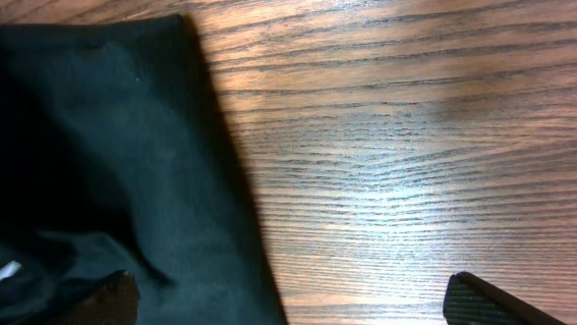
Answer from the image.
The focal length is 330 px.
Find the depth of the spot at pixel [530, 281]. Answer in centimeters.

14.6 centimeters

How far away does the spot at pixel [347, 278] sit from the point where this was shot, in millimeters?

180 millimeters

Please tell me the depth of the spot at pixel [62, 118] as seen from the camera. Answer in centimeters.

15.6 centimeters

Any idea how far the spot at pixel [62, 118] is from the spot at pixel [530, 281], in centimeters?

22.9 centimeters

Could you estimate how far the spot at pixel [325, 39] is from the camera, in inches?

4.8 inches

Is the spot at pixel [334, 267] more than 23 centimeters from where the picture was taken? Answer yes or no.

no

